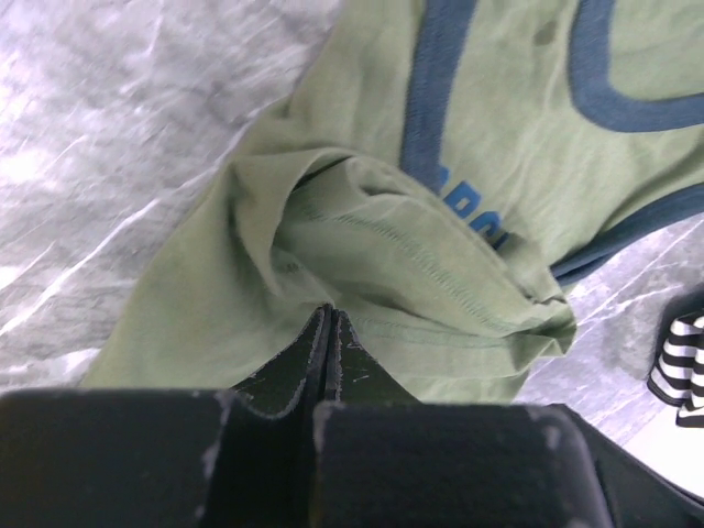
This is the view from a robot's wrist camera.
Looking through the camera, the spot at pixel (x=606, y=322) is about 35.8 centimeters away.
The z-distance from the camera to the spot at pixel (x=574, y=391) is 41.2 centimeters.
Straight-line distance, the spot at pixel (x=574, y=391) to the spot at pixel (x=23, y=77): 45.8 centimeters.
